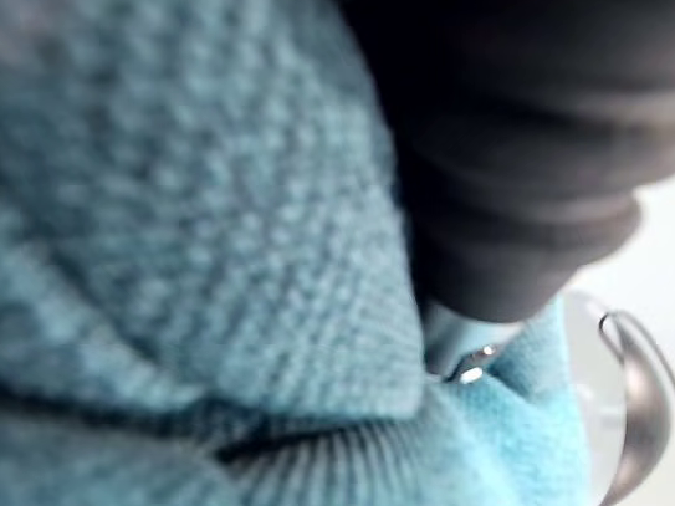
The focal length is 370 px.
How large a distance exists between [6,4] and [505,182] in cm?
5.8

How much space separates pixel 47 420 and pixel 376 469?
0.121ft

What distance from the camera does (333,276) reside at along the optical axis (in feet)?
0.151

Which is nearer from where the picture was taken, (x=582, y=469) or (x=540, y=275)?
(x=540, y=275)

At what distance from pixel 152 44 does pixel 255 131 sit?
0.014m

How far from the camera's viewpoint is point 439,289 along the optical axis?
6.3 centimetres

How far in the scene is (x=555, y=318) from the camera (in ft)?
0.280

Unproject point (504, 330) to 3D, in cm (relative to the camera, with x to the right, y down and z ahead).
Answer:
(3.0, 1.4, 6.7)

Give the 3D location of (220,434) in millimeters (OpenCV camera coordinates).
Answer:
(-14, 21, 44)

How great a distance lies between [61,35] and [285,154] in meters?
0.028

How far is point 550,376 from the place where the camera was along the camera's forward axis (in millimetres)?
86

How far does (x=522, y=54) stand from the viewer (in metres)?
0.040

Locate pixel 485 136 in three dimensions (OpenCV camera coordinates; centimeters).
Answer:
(1.8, -1.4, 4.5)

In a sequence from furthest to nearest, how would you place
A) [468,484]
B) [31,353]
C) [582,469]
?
[582,469] > [468,484] > [31,353]

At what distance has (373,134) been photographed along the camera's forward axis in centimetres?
4.9

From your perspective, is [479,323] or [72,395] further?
[479,323]

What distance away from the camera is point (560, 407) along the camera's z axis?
86 millimetres

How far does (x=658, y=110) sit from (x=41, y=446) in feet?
0.239

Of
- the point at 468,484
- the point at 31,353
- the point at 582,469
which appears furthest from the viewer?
the point at 582,469

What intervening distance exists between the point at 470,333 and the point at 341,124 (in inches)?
1.82

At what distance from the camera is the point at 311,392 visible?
48mm

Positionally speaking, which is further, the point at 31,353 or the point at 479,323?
the point at 479,323

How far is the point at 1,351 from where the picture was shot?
0.114ft
